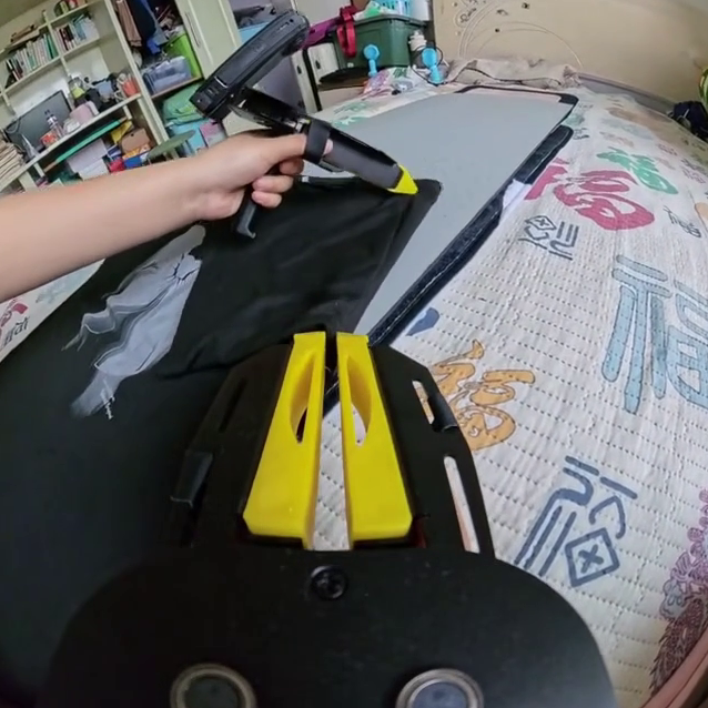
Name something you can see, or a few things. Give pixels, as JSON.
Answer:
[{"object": "bedspread", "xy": [688, 335]}]

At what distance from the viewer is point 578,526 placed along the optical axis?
0.145 metres

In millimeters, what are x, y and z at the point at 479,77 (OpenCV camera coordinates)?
(637, -1310, 1086)

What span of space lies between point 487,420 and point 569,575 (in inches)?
4.43

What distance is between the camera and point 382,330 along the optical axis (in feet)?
0.816

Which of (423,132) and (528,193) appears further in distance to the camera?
(423,132)

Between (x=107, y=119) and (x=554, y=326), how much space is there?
305.0 centimetres

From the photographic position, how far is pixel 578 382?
19.9cm

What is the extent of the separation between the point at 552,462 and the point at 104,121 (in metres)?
3.104

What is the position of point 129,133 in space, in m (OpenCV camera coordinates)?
(-1.867, -1.852, 1.811)

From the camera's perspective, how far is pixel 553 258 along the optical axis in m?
0.275

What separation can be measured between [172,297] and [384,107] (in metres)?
1.006

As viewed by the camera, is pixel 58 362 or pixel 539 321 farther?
pixel 58 362

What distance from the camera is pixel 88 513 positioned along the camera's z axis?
0.176 metres

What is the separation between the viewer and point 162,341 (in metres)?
0.281

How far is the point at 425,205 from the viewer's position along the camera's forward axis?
340 millimetres

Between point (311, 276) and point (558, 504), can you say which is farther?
point (311, 276)

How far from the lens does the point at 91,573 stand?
147mm
